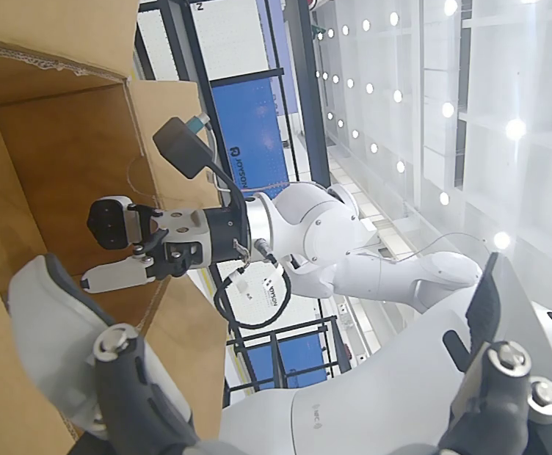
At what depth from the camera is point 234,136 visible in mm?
3027

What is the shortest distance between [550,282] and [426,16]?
16.503 ft

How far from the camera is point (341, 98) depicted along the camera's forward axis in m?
8.60

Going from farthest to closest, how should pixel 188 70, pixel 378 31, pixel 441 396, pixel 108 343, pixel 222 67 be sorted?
pixel 378 31
pixel 222 67
pixel 188 70
pixel 441 396
pixel 108 343

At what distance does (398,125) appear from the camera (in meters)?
7.38

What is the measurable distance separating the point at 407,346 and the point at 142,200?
0.43m

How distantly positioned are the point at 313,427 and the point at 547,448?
0.49m

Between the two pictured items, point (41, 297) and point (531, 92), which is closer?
point (41, 297)

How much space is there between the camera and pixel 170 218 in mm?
378

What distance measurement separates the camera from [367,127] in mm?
8264

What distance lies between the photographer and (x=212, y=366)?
0.41 m

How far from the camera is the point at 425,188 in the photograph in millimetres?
7051

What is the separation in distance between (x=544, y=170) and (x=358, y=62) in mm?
5017

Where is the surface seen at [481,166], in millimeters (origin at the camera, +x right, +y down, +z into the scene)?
(3482, -1056, 5626)

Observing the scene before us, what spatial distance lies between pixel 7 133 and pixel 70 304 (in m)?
0.44

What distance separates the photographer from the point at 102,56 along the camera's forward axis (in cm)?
31.4

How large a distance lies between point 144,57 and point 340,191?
117.81 inches

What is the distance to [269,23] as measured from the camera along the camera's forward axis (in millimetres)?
2699

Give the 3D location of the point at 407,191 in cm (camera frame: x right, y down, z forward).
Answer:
(293.1, -82.1, 764.4)

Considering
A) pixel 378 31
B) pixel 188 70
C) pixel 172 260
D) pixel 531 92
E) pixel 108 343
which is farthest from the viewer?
pixel 378 31

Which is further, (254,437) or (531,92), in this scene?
(531,92)

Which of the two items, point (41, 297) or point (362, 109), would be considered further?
point (362, 109)

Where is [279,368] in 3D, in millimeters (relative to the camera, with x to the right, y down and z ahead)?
(16, 728, 1797)
